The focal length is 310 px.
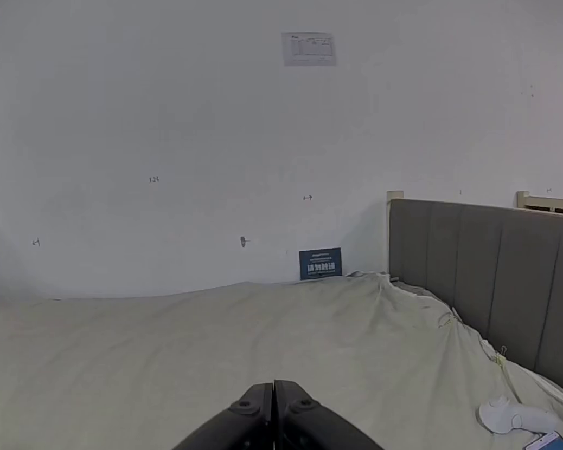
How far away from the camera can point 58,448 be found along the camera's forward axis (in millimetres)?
320

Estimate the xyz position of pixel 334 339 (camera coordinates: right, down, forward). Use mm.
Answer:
(126, 266, 679)

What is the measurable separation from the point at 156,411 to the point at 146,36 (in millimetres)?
1364

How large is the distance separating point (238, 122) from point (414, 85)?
79.6cm

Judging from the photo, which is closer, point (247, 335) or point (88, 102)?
point (247, 335)

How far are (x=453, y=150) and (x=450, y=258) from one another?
786mm

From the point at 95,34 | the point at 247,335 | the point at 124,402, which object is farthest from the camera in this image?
the point at 95,34

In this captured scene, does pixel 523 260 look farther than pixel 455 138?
No

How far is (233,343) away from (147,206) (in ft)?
2.393

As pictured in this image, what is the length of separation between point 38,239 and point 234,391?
48.24 inches

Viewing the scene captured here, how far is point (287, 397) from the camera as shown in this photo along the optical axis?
0.282ft

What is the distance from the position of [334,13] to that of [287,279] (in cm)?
119.1

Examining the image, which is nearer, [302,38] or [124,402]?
[124,402]

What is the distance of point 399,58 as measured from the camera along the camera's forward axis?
47.65 inches

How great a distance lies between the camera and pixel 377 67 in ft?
3.957

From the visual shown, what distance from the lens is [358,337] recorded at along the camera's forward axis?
673 millimetres

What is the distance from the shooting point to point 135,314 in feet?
3.021

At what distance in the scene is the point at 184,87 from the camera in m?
1.140

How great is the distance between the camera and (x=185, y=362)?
0.617 m

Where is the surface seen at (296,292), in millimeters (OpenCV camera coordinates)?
(52, 233, 1053)

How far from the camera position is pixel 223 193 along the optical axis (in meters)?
1.200

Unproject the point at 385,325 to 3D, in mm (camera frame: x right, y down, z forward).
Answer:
(258, 246, 705)

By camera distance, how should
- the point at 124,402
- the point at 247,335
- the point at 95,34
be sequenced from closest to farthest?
the point at 124,402, the point at 247,335, the point at 95,34
